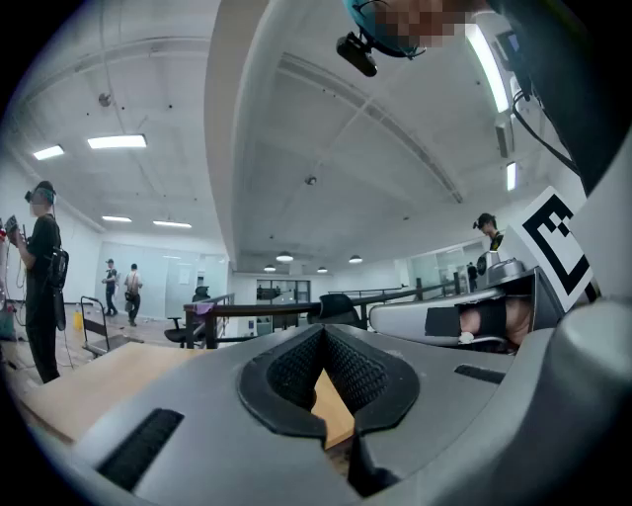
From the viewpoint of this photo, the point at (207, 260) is 4.37m away.
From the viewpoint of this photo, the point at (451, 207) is 3.51m away.
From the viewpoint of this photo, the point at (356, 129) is 1.97m away.
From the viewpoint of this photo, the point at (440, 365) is 0.05m away.
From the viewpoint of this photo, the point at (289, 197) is 3.44m away.
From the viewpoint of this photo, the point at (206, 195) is 3.30m away.
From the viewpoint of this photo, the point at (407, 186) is 3.07m away.
